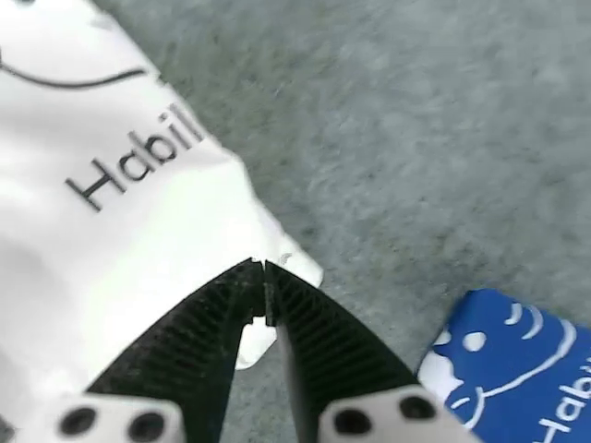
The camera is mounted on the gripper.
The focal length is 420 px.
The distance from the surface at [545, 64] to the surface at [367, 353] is 20 cm.
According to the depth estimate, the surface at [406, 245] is 22 cm from the camera.
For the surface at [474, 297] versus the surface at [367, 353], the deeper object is the surface at [474, 297].
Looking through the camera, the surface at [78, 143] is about 18 cm away.
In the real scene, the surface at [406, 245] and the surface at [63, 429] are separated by 18 cm, point to point.
